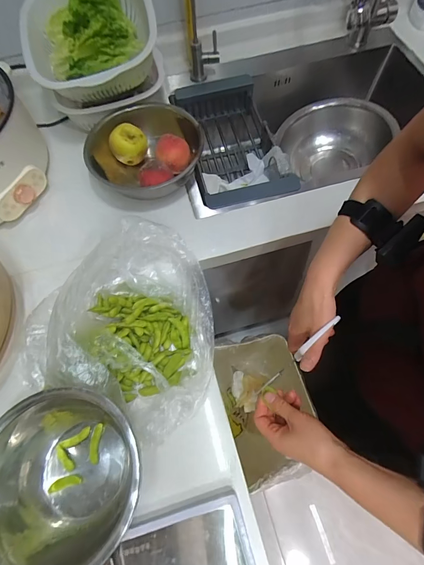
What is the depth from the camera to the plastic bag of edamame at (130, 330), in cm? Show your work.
Edges: (142, 219), (142, 444)
Real size across the view ≈ 33.2 cm
Size in pixels = 444 − 219 = 225 px
Focal length ≈ 300 px
Distance from the camera = focal length × real size / size in pixels = 300 × 33.2 / 225 = 44.3 cm
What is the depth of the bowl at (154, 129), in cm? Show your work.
Edges: (83, 151), (202, 151)
Real size across the view ≈ 23.9 cm
Size in pixels = 202 − 83 = 119 px
Distance from the camera = focal length × real size / size in pixels = 300 × 23.9 / 119 = 60.3 cm
